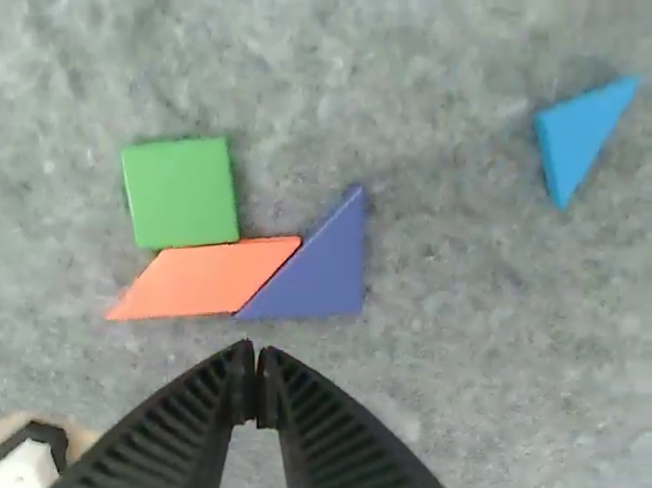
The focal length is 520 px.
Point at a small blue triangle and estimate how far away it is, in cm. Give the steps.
Pixel: (580, 134)
Opposite edges: (542, 109), (602, 145)
Size in the image = √((602 − 542)² + (145 − 109)²) = 70 px
Actual size ≈ 2.5 cm
Depth = focal length × actual size / size in the image = 520 × 2.5 / 70 = 18.6 cm
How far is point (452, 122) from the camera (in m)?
0.185
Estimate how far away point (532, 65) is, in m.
0.180
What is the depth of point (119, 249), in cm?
19.1
